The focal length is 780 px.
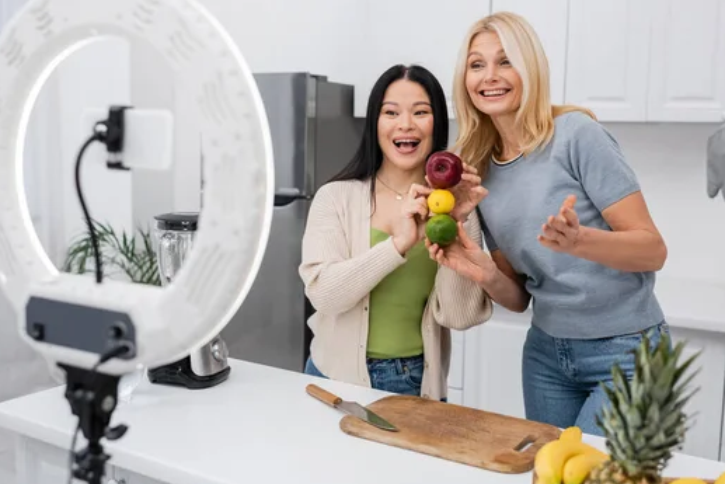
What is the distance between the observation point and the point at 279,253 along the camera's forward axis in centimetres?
333

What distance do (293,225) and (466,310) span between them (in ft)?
5.47

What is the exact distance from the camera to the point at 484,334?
2.95m

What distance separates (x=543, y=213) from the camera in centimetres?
165

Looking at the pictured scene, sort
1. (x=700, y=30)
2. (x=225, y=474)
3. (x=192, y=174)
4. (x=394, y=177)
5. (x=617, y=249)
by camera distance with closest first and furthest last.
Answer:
1. (x=225, y=474)
2. (x=617, y=249)
3. (x=394, y=177)
4. (x=700, y=30)
5. (x=192, y=174)

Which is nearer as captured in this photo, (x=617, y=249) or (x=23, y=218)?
(x=23, y=218)

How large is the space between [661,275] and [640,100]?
77 centimetres

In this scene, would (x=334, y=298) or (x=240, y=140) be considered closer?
(x=240, y=140)

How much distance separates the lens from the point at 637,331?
1685 mm

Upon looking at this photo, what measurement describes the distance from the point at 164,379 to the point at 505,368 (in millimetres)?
1622

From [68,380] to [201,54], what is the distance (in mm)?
332

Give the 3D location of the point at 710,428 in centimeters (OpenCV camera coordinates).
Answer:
(115, 61, 261)

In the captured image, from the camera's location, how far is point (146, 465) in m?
1.29

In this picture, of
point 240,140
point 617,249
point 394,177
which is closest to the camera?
point 240,140

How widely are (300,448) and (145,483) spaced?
11.2 inches

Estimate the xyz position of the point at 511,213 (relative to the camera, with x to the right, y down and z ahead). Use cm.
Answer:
(32, -6, 170)

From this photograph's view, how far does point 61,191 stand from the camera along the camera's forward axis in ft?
12.8

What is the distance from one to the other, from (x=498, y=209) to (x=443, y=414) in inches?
19.2

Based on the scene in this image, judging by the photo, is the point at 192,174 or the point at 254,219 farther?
the point at 192,174

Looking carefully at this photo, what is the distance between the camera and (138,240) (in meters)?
4.27

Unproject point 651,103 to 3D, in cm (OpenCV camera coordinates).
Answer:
(105, -51, 287)

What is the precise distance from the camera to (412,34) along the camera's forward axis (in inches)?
131

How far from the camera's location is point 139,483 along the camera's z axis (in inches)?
53.7
